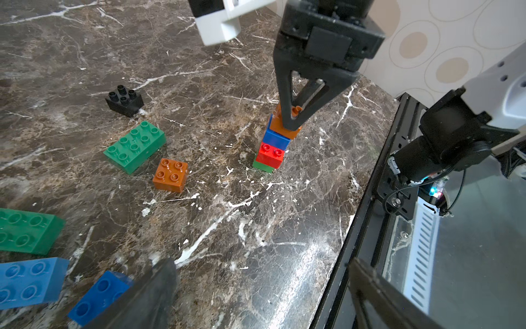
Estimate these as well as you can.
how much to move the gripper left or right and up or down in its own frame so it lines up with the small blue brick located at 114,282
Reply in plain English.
To line the gripper up with the small blue brick located at 114,282 in its own frame, it should move 119 millimetres to the left and 59 millimetres down.
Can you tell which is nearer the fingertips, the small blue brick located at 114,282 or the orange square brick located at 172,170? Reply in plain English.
The nearer one: the small blue brick.
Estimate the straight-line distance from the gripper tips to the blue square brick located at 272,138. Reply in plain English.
Around 156 millimetres to the blue square brick located at 272,138.
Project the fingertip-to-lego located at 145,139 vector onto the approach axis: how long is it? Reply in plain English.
Something like 164 millimetres.
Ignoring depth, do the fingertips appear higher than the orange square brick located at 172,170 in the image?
No.
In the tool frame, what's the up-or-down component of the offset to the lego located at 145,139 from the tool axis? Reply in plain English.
You need 7 millimetres up.
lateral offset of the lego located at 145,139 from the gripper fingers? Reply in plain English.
149 millimetres to the left, more or less.
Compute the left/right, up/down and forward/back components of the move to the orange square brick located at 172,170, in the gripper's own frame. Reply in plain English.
Using the gripper's own axes, the move from the fingertips to the orange square brick located at 172,170 is 109 millimetres to the left, 22 millimetres down and 139 millimetres forward.
